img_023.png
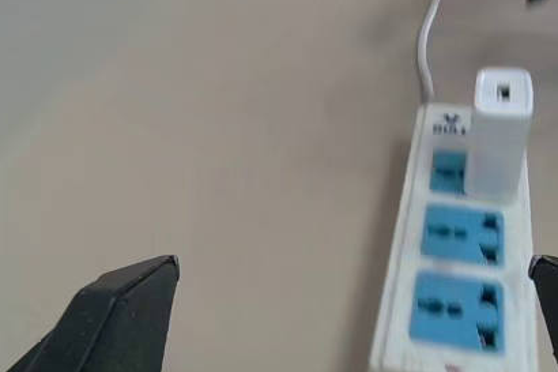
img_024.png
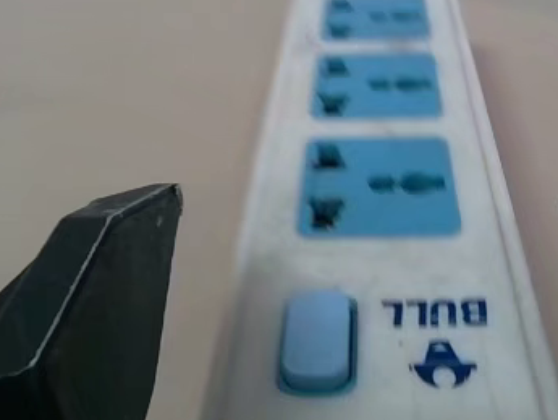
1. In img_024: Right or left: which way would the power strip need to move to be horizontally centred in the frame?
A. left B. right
A. left
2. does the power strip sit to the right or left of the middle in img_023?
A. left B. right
B. right
